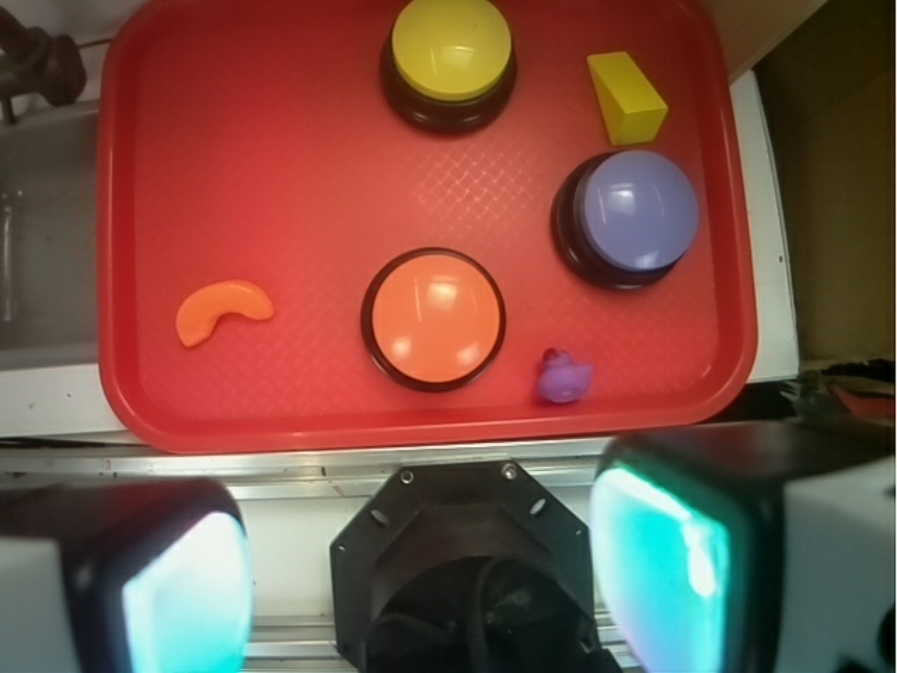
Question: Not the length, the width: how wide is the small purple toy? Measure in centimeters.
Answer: 3.0 cm

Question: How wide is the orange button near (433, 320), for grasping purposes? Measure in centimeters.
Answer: 8.2 cm

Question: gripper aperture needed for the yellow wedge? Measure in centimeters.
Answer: 3.5 cm

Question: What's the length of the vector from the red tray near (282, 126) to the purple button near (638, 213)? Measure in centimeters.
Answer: 22.9 cm

